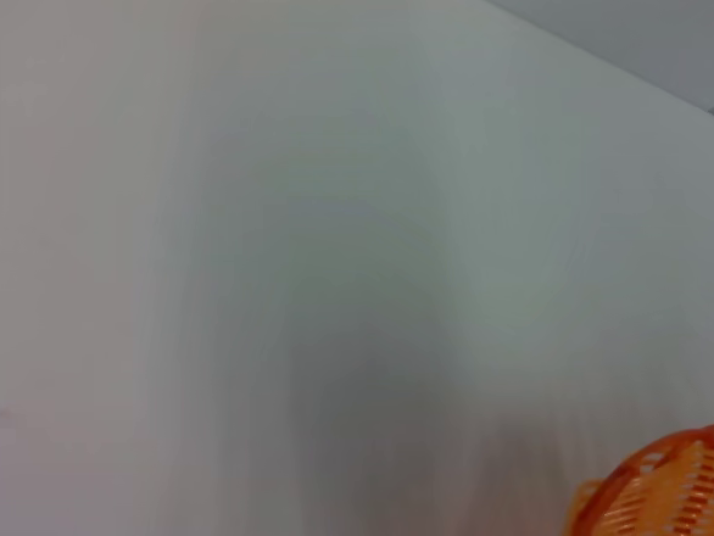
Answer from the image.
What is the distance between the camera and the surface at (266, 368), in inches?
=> From the lens, the surface at (266, 368) is about 8.6 inches away.
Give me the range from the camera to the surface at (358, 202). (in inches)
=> From where the picture was taken, the surface at (358, 202) is about 10.6 inches away.
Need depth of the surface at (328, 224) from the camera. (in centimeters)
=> From where the picture was taken, the surface at (328, 224) is about 25.5 centimeters away.
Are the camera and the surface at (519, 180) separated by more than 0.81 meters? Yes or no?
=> no
